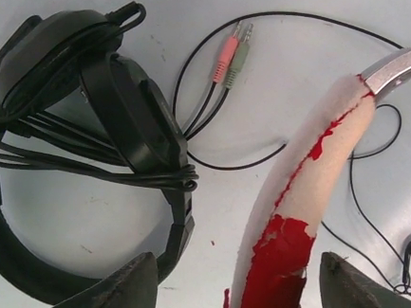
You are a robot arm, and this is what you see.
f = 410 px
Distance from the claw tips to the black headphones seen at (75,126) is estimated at 8.0 inches.
